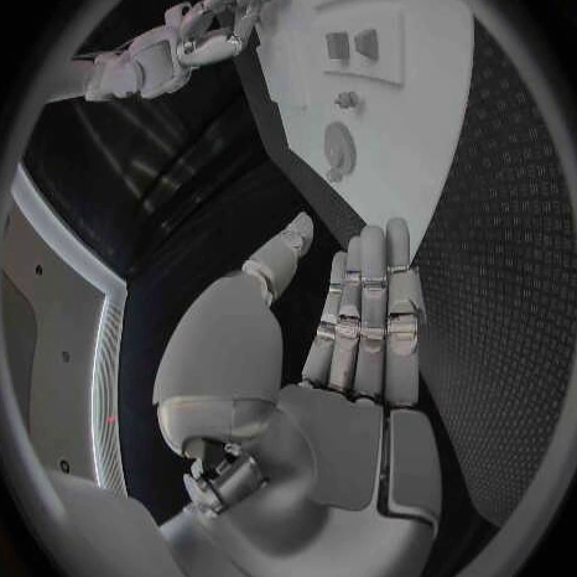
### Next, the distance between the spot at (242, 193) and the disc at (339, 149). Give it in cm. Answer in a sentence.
The 3D distance between the spot at (242, 193) and the disc at (339, 149) comes to 128.3 centimetres.

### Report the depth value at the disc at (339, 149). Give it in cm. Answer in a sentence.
The distance between the lens and the disc at (339, 149) is 16.9 centimetres.

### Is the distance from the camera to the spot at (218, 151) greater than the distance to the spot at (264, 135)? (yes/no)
yes

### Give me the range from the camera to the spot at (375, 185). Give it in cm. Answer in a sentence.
The camera sees the spot at (375, 185) at a depth of 16.5 centimetres.

